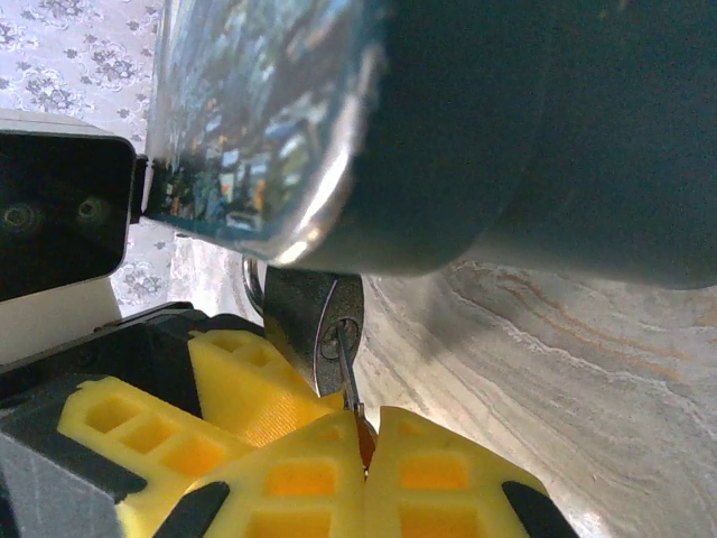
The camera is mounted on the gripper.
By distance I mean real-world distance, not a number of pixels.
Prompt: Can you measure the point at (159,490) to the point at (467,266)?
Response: ~9 cm

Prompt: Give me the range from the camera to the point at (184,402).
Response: ~14 cm

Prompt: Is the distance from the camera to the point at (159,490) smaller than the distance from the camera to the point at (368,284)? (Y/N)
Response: Y

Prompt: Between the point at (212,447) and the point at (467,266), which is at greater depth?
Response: the point at (467,266)

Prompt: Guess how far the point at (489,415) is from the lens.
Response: ~11 cm

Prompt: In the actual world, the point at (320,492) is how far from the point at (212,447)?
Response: ~3 cm

